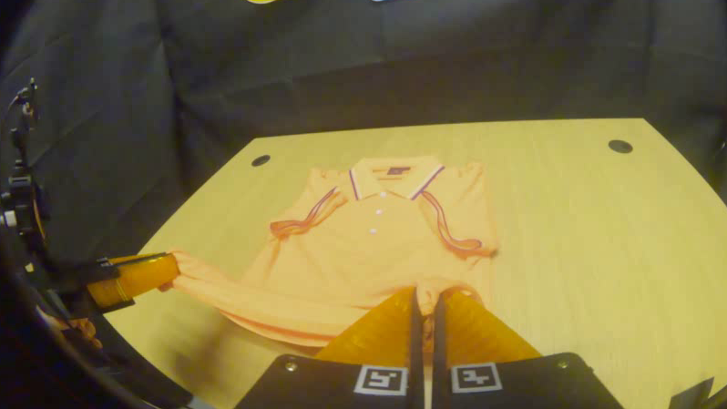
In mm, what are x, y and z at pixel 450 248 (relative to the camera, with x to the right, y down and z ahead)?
(112, 68, 368)

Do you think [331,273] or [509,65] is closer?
[331,273]

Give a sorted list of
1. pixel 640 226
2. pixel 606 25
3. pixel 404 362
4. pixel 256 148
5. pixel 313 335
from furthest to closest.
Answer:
pixel 256 148 > pixel 606 25 > pixel 640 226 > pixel 313 335 > pixel 404 362

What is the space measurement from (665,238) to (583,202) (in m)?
0.154

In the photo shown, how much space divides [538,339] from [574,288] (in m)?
0.085

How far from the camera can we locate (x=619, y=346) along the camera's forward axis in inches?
7.19

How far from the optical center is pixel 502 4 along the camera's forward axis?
1.375 ft

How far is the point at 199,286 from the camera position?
0.271m

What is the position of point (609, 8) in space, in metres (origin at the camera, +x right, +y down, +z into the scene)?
(0.513, -0.474, 0.315)

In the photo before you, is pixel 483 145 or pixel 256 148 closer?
pixel 483 145

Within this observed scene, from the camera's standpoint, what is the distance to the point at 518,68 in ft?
1.665

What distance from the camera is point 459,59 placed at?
1.779ft

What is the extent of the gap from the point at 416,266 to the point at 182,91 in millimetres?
1075

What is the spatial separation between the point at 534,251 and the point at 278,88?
762 millimetres

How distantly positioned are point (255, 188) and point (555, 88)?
2.409ft

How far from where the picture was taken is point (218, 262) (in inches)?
18.05

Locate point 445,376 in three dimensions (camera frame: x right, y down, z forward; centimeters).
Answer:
(2.1, 6.3, 7.5)

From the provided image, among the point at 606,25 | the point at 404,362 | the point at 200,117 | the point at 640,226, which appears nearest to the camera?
the point at 404,362

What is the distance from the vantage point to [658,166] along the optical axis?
328 millimetres

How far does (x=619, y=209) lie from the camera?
0.311 meters

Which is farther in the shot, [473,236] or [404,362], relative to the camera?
[473,236]

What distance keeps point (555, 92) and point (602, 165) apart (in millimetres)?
250

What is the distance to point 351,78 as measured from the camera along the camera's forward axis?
65.8 centimetres
